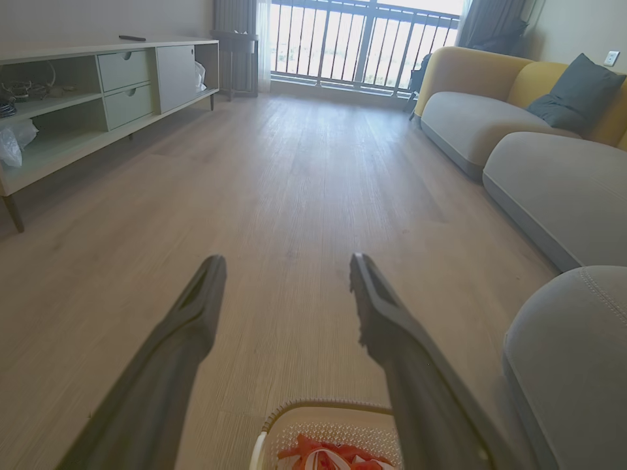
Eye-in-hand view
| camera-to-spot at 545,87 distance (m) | 1.96 |
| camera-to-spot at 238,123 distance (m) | 2.20 |
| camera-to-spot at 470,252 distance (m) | 1.18 |
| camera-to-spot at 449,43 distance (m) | 3.09 |
